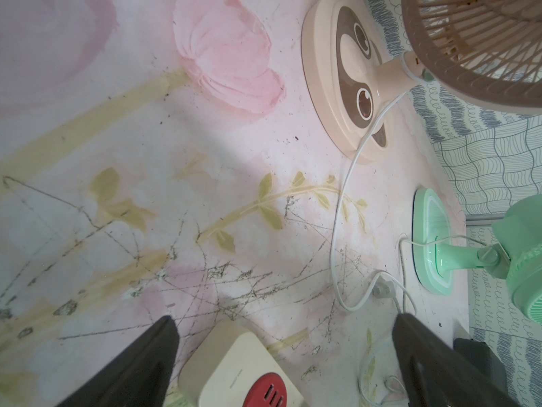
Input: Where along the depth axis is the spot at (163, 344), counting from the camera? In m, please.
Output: ~0.090m
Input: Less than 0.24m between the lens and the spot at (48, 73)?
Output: yep
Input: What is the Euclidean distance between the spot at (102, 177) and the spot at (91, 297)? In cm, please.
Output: ~6.0cm
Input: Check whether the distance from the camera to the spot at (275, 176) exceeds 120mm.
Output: yep
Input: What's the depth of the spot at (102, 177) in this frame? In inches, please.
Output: ~5.3in
